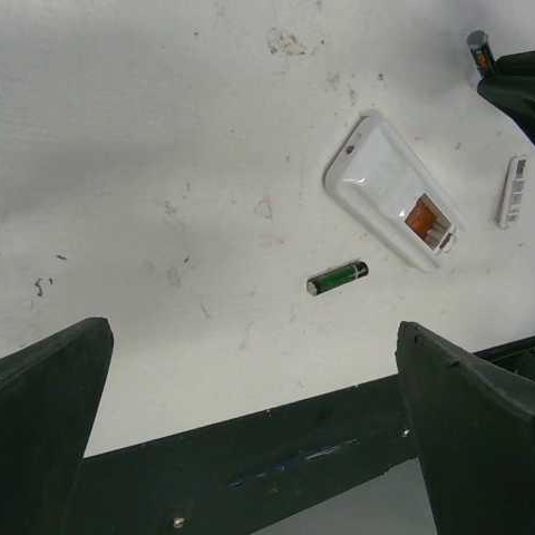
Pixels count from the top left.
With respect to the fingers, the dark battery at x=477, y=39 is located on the right.
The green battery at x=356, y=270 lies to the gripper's right.
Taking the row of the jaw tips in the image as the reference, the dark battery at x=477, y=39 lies above it.
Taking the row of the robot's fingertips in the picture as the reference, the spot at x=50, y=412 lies below it.
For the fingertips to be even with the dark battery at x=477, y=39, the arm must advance 7 inches.
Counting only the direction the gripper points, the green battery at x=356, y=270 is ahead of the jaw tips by 5 inches.
